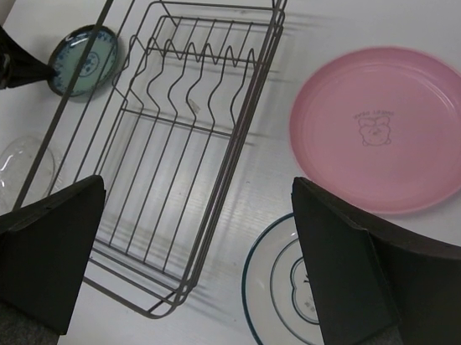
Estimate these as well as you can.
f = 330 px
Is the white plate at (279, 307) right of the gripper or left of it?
right
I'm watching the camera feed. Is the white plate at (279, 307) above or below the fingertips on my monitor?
below
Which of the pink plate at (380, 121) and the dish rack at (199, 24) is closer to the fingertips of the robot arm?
pink plate
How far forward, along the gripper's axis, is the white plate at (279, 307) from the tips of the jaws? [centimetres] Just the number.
1.2
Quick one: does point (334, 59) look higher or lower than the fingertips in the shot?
higher
